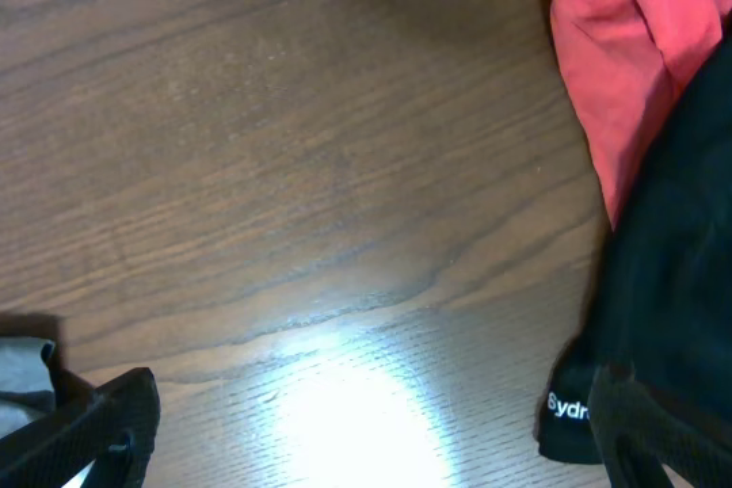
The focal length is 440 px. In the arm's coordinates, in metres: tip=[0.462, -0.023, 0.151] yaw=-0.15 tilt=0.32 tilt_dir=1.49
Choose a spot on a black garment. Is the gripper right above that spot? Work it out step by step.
Black garment: pixel (686, 313)
Spot straight below the gripper: (378, 273)
Gap right in the picture ~ 0.165 m
Gap up in the picture ~ -0.016 m
Picture right, in the arm's axes = (cos(yaw), sin(yaw)) = (cos(-0.15), sin(-0.15)) = (0.989, -0.149)
Picture up, in the arm's axes = (-sin(yaw), cos(yaw)) = (0.149, 0.989)
Move = gap right * picture right + gap up * picture up = 0.165 * (0.989, -0.149) + (-0.016) * (0.149, 0.989) = (0.161, -0.040) m
Goal = tip + move = (0.462, -0.023) + (0.161, -0.040) = (0.623, -0.063) m
Distance to move = sqrt(0.161**2 + (-0.040)**2) = 0.166 m
Lined up (within 0.02 m)? 0.166 >= 0.02, so no
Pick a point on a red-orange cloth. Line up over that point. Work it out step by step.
Red-orange cloth: pixel (635, 45)
Spot straight below the gripper: (378, 273)
Gap right in the picture ~ 0.131 m
Gap up in the picture ~ 0.122 m
Picture right, in the arm's axes = (cos(yaw), sin(yaw)) = (cos(-0.15), sin(-0.15)) = (0.989, -0.149)
Picture up, in the arm's axes = (-sin(yaw), cos(yaw)) = (0.149, 0.989)
Move = gap right * picture right + gap up * picture up = 0.131 * (0.989, -0.149) + 0.122 * (0.149, 0.989) = (0.148, 0.101) m
Goal = tip + move = (0.462, -0.023) + (0.148, 0.101) = (0.610, 0.078) m
Distance to move = sqrt(0.148**2 + 0.101**2) = 0.179 m
Lined up already (within 0.02 m)? 0.179 >= 0.02, so no
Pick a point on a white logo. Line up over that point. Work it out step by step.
White logo: pixel (574, 408)
Spot straight below the gripper: (378, 273)
Gap right in the picture ~ 0.113 m
Gap up in the picture ~ -0.076 m
Picture right, in the arm's axes = (cos(yaw), sin(yaw)) = (cos(-0.15), sin(-0.15)) = (0.989, -0.149)
Picture up, in the arm's axes = (-sin(yaw), cos(yaw)) = (0.149, 0.989)
Move = gap right * picture right + gap up * picture up = 0.113 * (0.989, -0.149) + (-0.076) * (0.149, 0.989) = (0.100, -0.092) m
Goal = tip + move = (0.462, -0.023) + (0.100, -0.092) = (0.562, -0.115) m
Distance to move = sqrt(0.100**2 + (-0.092)**2) = 0.136 m
Lined up already (within 0.02 m)? 0.136 >= 0.02, so no
